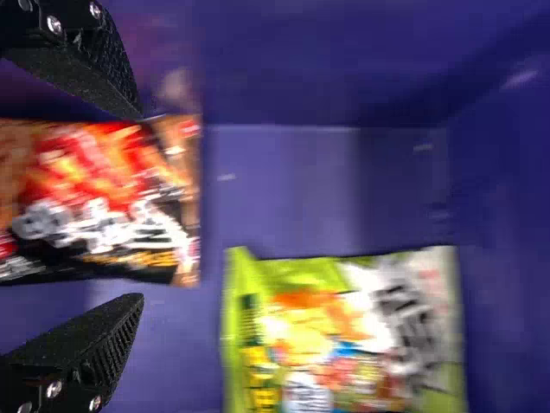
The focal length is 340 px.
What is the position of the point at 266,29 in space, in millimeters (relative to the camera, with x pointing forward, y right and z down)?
(221, -5, -116)

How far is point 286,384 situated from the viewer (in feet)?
1.016

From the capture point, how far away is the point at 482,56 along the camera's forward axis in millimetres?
257

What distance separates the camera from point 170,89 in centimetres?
28.8

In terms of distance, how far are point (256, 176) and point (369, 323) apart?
0.603 feet

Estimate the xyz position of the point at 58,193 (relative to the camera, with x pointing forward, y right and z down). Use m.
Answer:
(0.300, -0.191, -0.011)

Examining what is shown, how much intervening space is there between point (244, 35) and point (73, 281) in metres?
0.280

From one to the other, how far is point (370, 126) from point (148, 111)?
0.232m

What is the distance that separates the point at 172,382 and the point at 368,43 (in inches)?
13.52

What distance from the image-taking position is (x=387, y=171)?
372 mm

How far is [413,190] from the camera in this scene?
0.372m

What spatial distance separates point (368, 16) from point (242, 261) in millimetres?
225

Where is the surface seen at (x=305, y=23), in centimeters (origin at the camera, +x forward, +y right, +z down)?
(21.7, 2.0, -11.8)

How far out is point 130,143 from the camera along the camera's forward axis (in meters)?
0.308

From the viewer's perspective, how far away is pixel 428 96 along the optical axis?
12.44 inches

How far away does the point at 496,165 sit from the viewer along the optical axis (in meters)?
0.304

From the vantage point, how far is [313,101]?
0.319 meters

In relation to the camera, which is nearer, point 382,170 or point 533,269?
point 533,269

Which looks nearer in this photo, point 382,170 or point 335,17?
point 335,17

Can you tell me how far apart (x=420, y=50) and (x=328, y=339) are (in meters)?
0.255

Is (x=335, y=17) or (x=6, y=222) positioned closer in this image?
(x=335, y=17)
